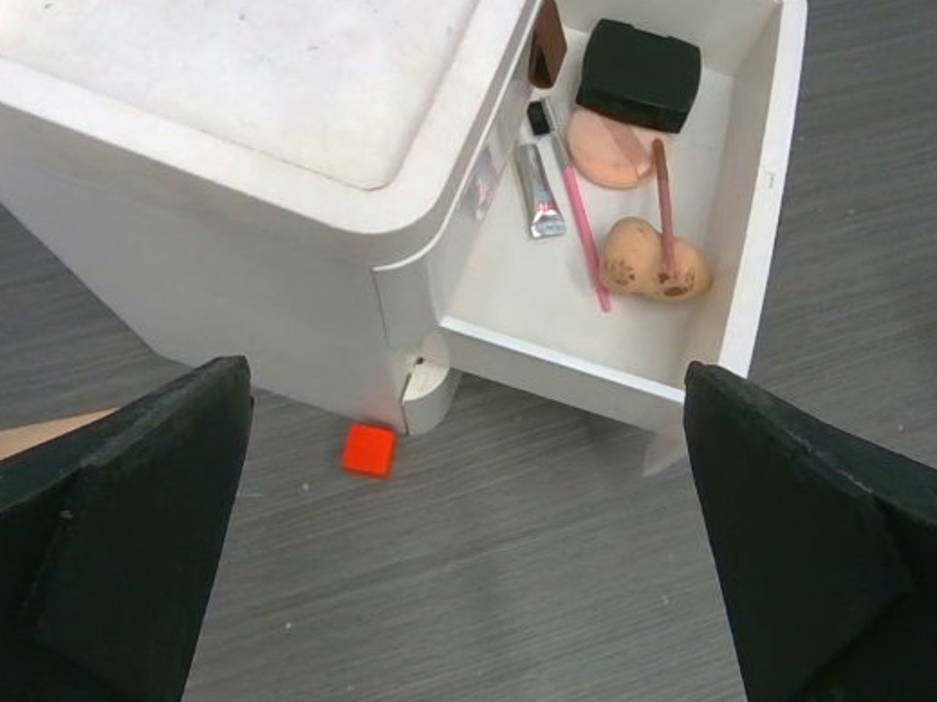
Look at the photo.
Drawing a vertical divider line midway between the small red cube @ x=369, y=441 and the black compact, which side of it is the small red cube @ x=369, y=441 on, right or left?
left
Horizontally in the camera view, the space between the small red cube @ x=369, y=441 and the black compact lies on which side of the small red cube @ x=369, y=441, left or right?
right
